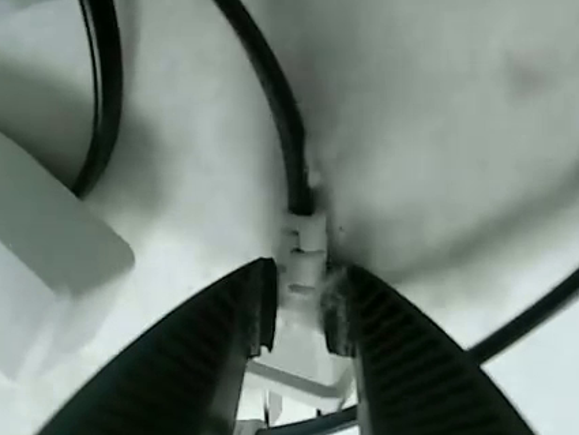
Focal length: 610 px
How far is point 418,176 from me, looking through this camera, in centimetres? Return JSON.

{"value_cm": 10.8}

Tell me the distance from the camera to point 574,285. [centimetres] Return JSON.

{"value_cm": 10.0}

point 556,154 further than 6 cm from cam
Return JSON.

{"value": true}

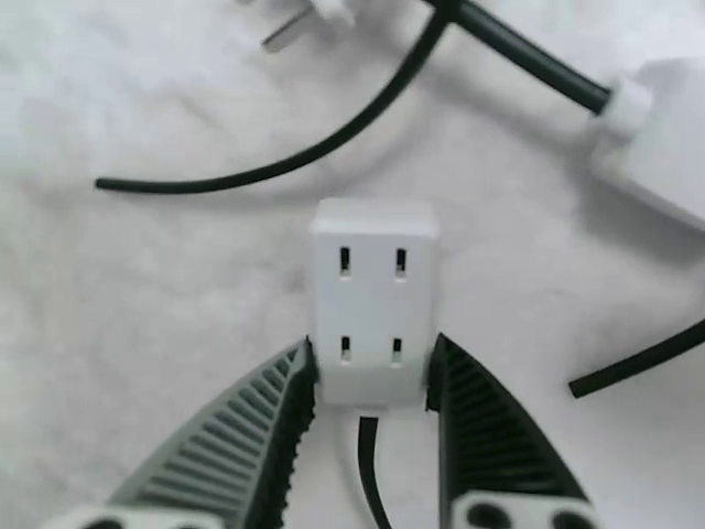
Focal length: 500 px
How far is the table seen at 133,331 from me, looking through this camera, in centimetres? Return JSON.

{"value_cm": 15.0}

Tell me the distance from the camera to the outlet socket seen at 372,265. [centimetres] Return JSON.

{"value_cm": 10.3}

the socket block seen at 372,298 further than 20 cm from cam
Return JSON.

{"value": false}

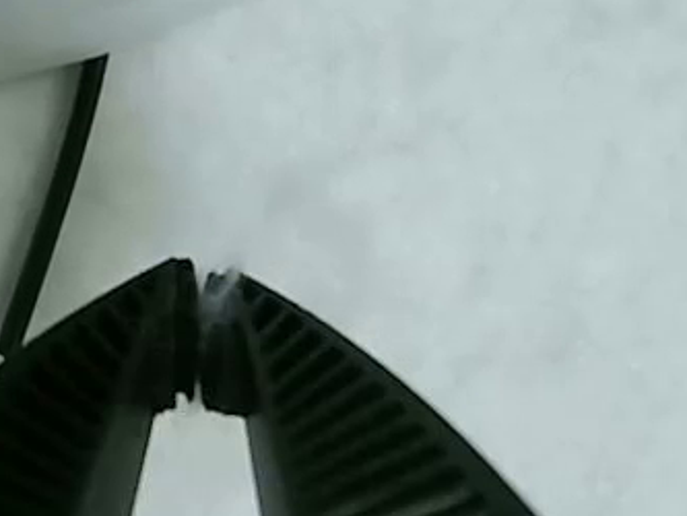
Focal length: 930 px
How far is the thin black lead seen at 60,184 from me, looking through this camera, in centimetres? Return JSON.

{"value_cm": 13.0}

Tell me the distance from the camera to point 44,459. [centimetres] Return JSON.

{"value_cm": 9.3}

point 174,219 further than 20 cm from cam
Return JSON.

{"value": false}

